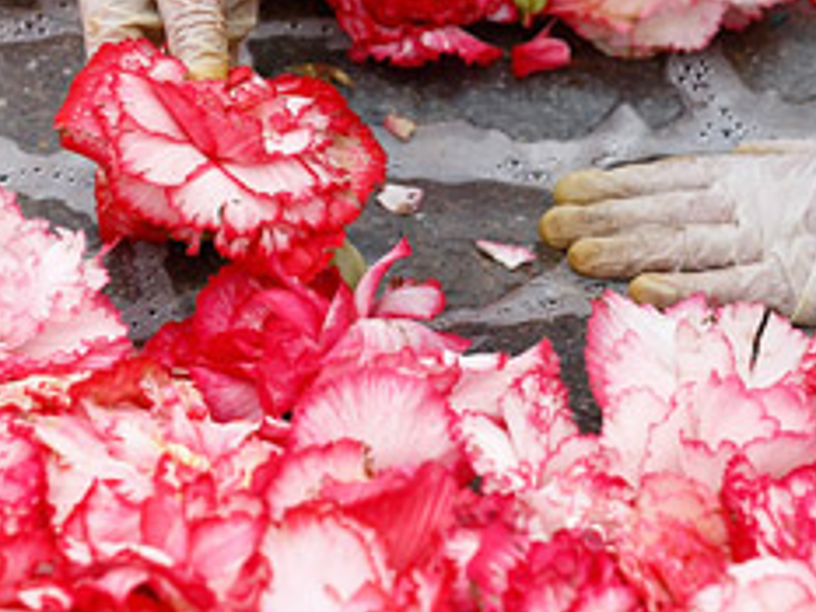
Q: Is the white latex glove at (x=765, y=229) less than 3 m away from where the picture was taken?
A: yes
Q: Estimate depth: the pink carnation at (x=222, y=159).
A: 1.26 m
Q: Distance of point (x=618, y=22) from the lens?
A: 1.49 m
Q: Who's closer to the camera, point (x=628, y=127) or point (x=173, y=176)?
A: point (x=173, y=176)
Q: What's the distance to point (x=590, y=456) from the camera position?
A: 1.19 m
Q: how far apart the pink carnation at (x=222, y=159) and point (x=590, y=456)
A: 0.19 m
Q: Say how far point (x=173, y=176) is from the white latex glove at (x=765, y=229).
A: 0.27 m
